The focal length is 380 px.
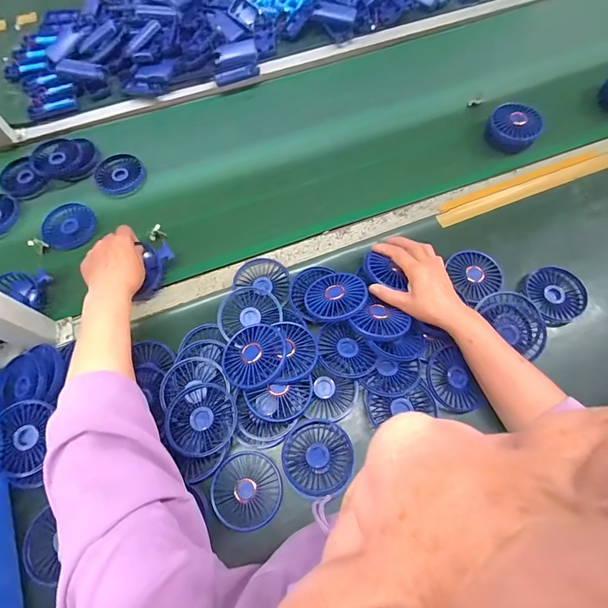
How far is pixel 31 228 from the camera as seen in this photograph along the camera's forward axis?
0.663 meters

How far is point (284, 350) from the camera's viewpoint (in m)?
0.470

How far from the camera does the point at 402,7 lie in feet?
2.577

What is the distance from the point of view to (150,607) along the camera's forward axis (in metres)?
0.214

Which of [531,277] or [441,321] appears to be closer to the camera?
[441,321]

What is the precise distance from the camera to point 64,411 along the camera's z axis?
14.04 inches

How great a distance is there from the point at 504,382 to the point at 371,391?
161 mm

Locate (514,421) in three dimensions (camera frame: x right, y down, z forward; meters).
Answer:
(0.258, 0.145, 0.460)

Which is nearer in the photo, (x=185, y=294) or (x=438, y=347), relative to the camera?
(x=438, y=347)

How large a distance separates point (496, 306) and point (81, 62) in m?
0.882

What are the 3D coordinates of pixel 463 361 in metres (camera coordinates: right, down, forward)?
(0.217, 0.078, 0.511)

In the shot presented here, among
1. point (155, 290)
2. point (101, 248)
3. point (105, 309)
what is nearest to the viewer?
point (105, 309)

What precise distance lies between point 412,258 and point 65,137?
0.645 metres

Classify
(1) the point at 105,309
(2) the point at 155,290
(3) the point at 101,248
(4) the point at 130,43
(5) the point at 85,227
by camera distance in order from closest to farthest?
(1) the point at 105,309, (3) the point at 101,248, (2) the point at 155,290, (5) the point at 85,227, (4) the point at 130,43

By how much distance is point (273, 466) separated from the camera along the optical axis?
0.483 metres

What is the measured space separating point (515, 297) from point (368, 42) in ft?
2.002

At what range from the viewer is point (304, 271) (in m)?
0.569

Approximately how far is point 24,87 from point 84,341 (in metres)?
0.658

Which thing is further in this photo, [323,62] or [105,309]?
[323,62]

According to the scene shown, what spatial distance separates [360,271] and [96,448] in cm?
40.0

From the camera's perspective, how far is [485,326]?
1.568ft

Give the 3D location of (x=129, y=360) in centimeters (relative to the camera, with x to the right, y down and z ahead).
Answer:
(-20.4, 6.6, 43.9)

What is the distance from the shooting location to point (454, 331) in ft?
1.574
